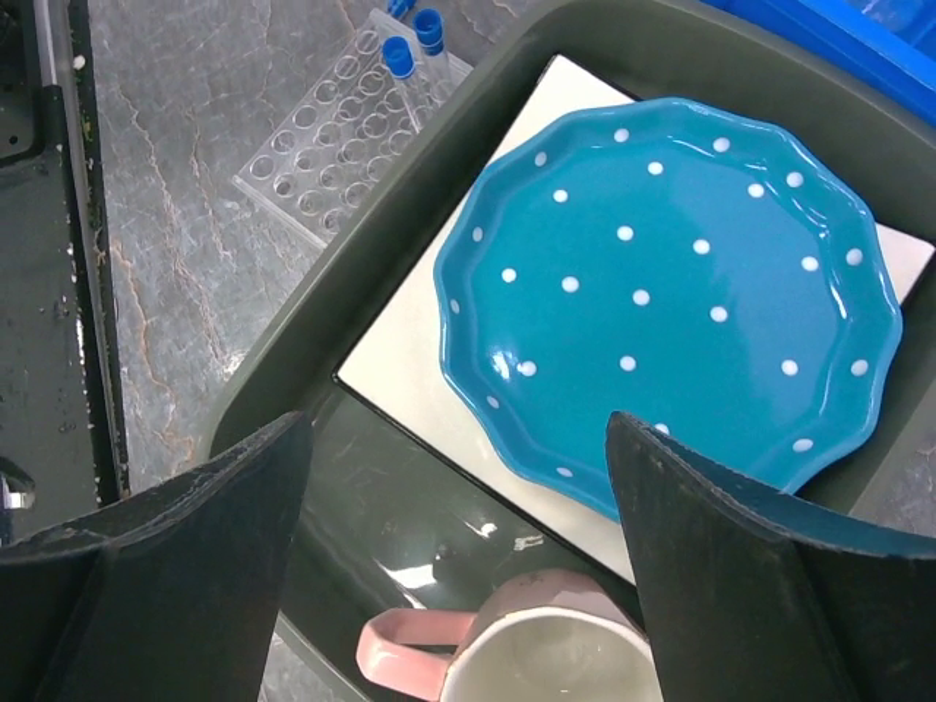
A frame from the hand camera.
If this photo were printed on thin paper and viewed through the back against a light, would the pink mug appear to the right or left of the blue cap at (398,57)?
Answer:
left
Reading the image from its right edge, does the blue cap at (398,57) come later than the pink mug?
Answer:
yes
Trimming the image from the top edge downward, which of the blue cap at (398,57) or the pink mug stays visible longer?
Answer:
the pink mug
If someone viewed this photo upside down, would the blue cap at (398,57) look lower than the pink mug to them?
Answer:
yes
